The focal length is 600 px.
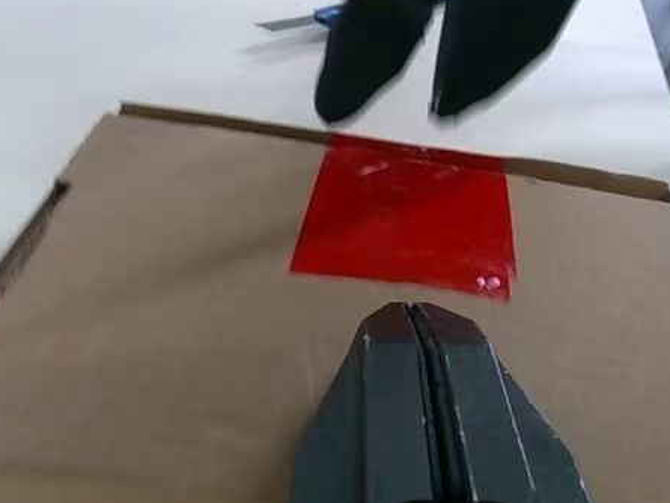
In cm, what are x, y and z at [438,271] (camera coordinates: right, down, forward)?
(2.1, 0.4, 11.8)

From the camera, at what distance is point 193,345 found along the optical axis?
101mm

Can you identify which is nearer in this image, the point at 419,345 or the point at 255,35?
the point at 419,345

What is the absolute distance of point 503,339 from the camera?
107 millimetres

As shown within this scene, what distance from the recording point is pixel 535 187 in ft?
0.453

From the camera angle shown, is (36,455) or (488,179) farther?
(488,179)

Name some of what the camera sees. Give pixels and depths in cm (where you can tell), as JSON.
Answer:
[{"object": "tape", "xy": [405, 216], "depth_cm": 13.0}, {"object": "blue cutter", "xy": [322, 17]}]

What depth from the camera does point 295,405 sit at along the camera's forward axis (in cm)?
9.4

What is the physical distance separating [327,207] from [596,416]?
2.69 inches

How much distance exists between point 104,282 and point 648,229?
114mm

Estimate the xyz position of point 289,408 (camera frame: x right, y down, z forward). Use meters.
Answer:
(-0.007, 0.025, 0.093)

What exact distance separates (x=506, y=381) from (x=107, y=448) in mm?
59

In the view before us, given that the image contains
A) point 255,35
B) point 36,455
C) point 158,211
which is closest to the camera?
point 36,455

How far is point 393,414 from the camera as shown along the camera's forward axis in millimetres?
62

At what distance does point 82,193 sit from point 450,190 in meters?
0.081

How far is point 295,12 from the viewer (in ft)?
1.041

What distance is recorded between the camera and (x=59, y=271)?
0.114 meters

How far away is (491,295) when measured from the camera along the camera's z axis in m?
0.114
